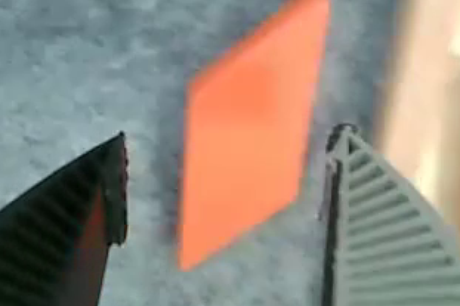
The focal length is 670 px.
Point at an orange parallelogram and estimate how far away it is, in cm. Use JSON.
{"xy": [256, 123], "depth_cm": 14.2}
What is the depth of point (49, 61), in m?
0.146
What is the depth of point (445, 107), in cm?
14.4
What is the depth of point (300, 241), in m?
0.166
